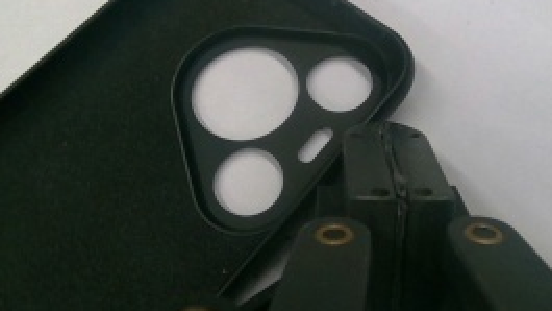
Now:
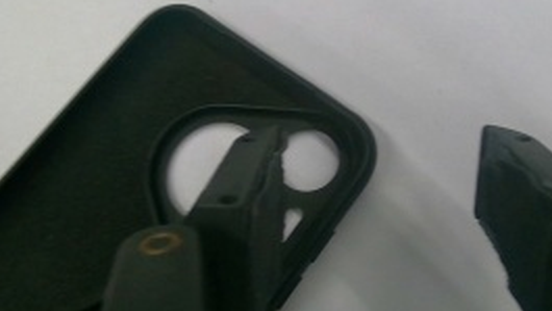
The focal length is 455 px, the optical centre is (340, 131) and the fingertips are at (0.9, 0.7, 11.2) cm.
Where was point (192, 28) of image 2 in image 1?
out of view
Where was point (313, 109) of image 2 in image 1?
[350, 33]
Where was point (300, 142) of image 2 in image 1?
[333, 67]
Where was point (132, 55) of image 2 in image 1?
out of view
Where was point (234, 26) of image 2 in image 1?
out of view
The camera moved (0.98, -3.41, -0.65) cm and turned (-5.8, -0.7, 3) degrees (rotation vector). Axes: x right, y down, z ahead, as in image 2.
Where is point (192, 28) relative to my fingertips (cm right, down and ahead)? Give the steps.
Match in image 1: out of view, so can't triangulate
Estimated depth ≈ 14.0 cm
Right of the camera = (x − centre x) × depth / focal length = (192 − 340) × 14.0 / 455 = -4.6 cm
Down from the camera = (y − centre y) × depth / focal length = (28 − 131) × 14.0 / 455 = -3.2 cm
Offset = (right, down, depth) − fingertips = (-4.6, -3.2, 14.0) − (0.9, 0.7, 11.2) = (-5.5, -3.9, 2.8) cm
Between the fingers? no
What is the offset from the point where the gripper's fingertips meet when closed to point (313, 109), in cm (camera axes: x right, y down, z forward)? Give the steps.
Match in image 1: (350, 33)
Lens distortion: small
Corrected for the turn = (350, 33) rotated by (5.8, 0.7, -3) degrees = (349, -17)
Disparity in y = -17 − 109 = -126 px
Pixels from centre = -17 − 131 = -148 px
Depth = (focal length × move down − pixels from centre × move ahead) / disparity = (455 × (-3.41) − (-148) × (-0.65)) / (-126) = (-1551.55 − 96.2) / (-126) = -1647.75 / (-126) = 13.1 cm
Right of the camera = (x − centre x) × depth / focal length = (313 − 340) × 13.1 / 455 = -0.8 cm
Down from the camera = (y − centre y) × depth / focal length = (109 − 131) × 13.1 / 455 = -0.6 cm
Offset = (right, down, depth) − fingertips = (-0.8, -0.6, 13.1) − (0.9, 0.7, 11.2) = (-1.7, -1.3, 1.9) cm
Between the fingers? no
